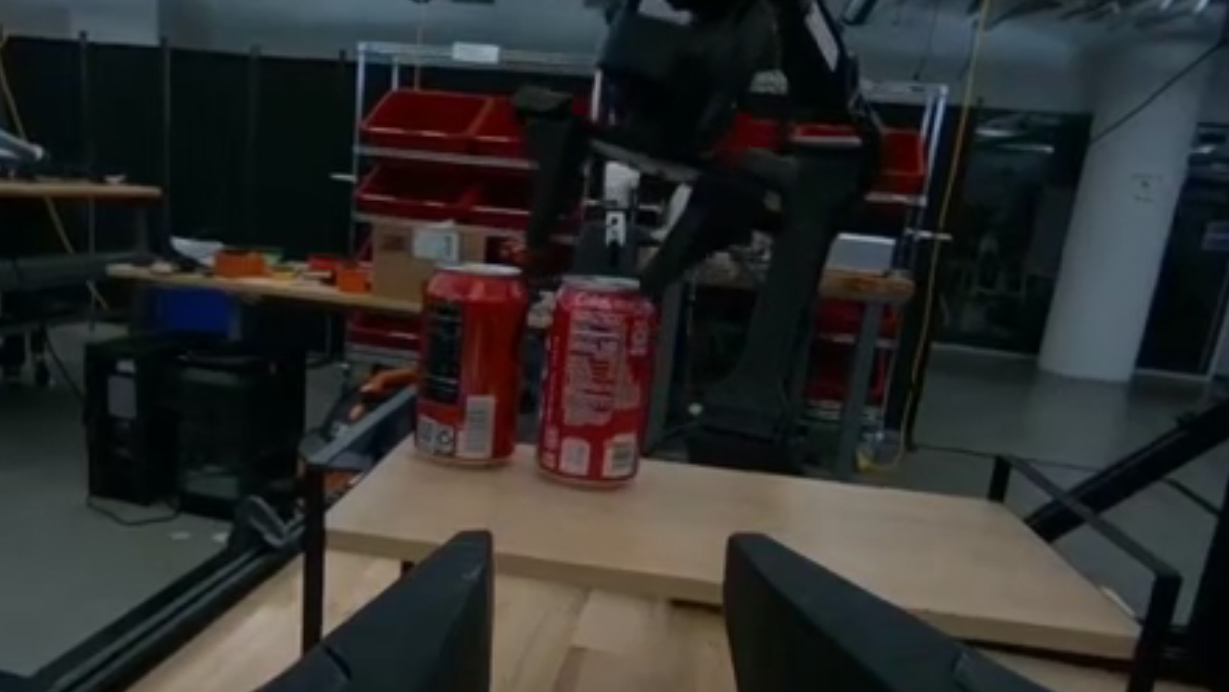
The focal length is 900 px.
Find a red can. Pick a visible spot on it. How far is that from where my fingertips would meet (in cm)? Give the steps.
Where the fingertips would meet: pixel (617, 579), depth ≈ 11.0 cm
Red can: pixel (476, 298), depth ≈ 54.1 cm
Ahead = object depth - fingertip depth = 54.1 - 11.0 = 43.1 cm
Right of the fingertips ≈ -4.5 cm
Down from the fingertips ≈ -9.3 cm
Total distance = √(ahead² + right² + down²) = √(43.1² + (-4.5)² + (-9.3)²) = 44.3 cm
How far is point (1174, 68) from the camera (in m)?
4.660
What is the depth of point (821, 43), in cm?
64.9
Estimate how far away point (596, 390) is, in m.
0.531
